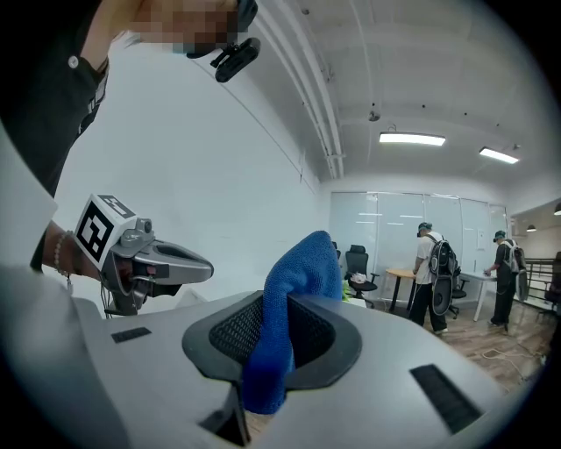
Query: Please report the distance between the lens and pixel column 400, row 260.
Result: 2.13 m.
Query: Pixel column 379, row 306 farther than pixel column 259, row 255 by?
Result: 0.74 m.
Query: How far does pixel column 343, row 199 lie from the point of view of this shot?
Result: 2.89 m.
